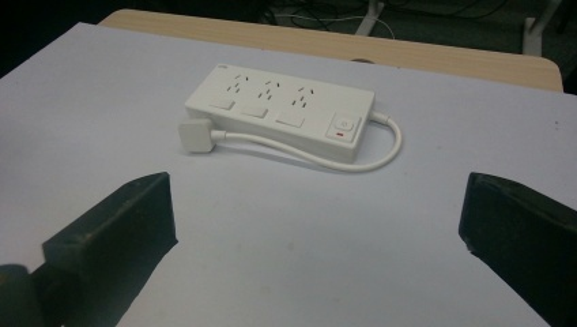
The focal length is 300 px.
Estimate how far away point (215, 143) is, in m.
0.345
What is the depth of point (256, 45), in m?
0.490
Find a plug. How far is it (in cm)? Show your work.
Location: (195, 128)
Edge pixels: (180, 135), (210, 135)
Span in the image = 210 - 180 = 30 px
True span: about 3.4 cm
Depth = focal length * true span / span in the image = 300 * 3.4 / 30 = 34.0 cm
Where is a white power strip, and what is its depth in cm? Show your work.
Location: (304, 116)
Edge pixels: (185, 105), (363, 126)
Span in the image = sqrt((363 - 185)^2 + (126 - 105)^2) = 179 px
True span: about 21.0 cm
Depth = focal length * true span / span in the image = 300 * 21.0 / 179 = 35.2 cm
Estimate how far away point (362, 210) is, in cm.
27.6
